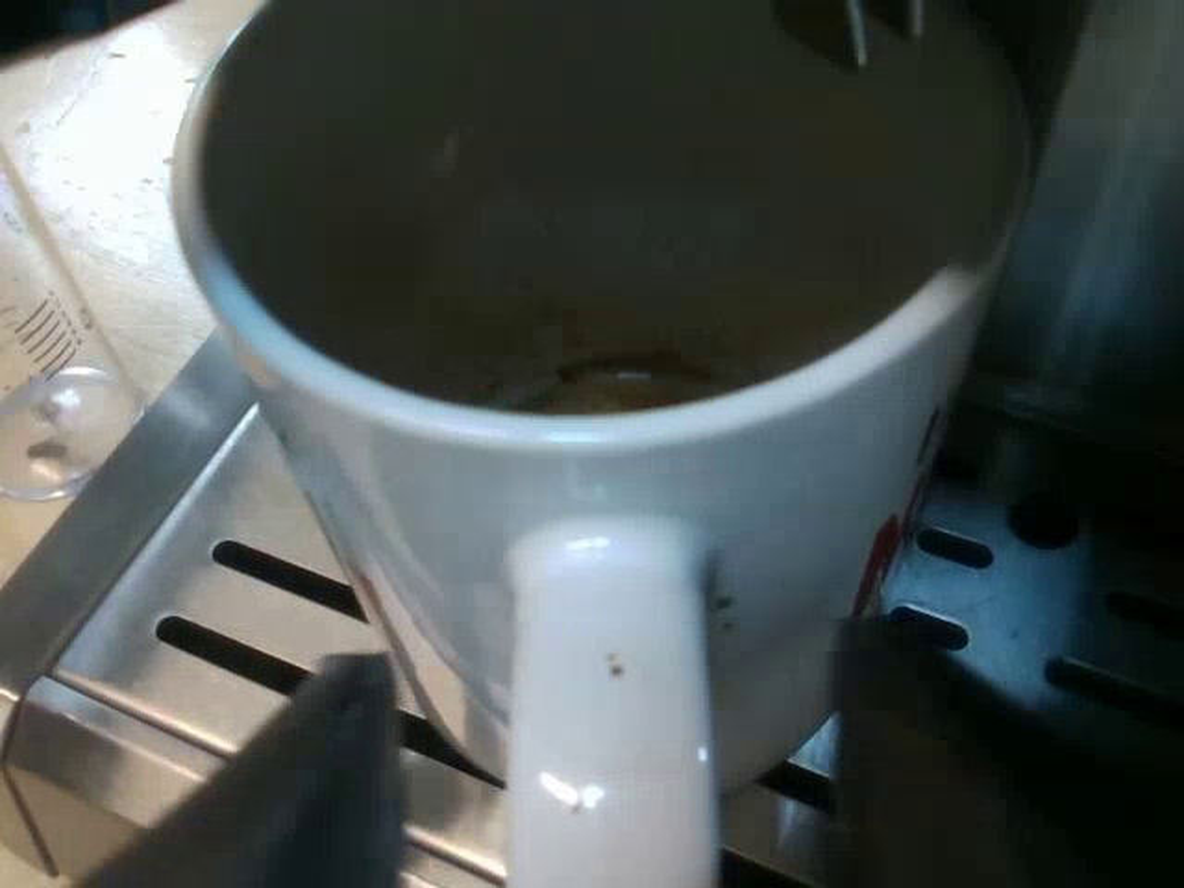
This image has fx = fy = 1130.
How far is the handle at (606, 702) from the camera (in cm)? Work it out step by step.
Physical size ≈ 1.6 cm
Edge pixels: (513, 702), (707, 702)
Size in pixels = 707 - 513 = 194 px
Distance from the camera = focal length * physical size / size in pixels = 1130 * 1.6 / 194 = 9.3 cm
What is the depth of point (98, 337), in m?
0.272
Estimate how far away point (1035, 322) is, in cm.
18.0
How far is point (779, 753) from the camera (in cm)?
16.7
